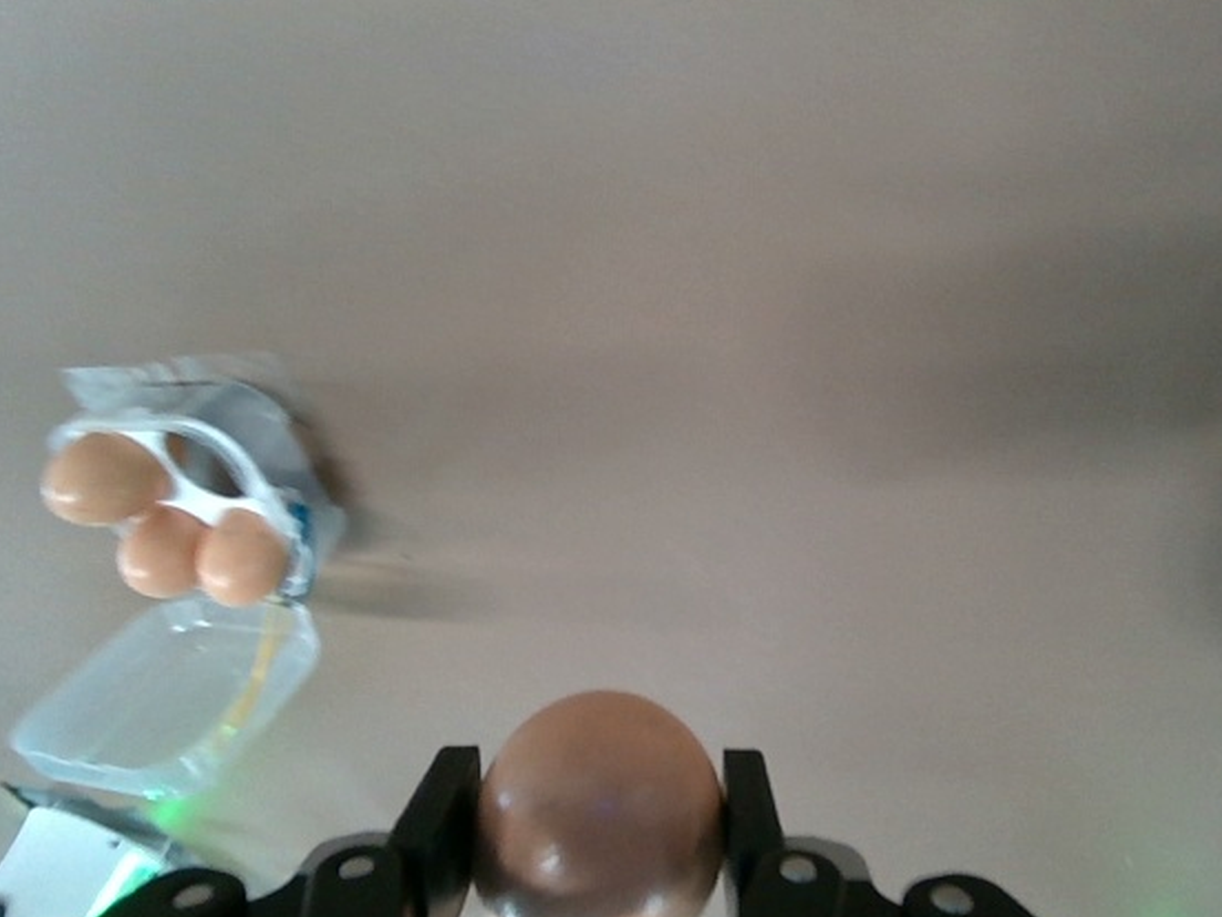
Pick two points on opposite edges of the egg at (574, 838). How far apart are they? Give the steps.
Physical size ≈ 3.6 cm
Endpoints: (479, 838), (722, 838)
Size in the image = 722 - 479 = 243 px
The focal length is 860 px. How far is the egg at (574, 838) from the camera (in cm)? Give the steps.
Distance from the camera = focal length · physical size / size in the image = 860 · 3.6 / 243 = 12.7 cm
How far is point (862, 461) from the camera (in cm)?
30.7
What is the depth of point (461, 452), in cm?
35.9
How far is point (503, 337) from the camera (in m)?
0.315
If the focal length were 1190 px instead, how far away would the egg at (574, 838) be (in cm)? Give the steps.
Distance from the camera = focal length · physical size / size in the image = 1190 · 3.6 / 243 = 17.6 cm
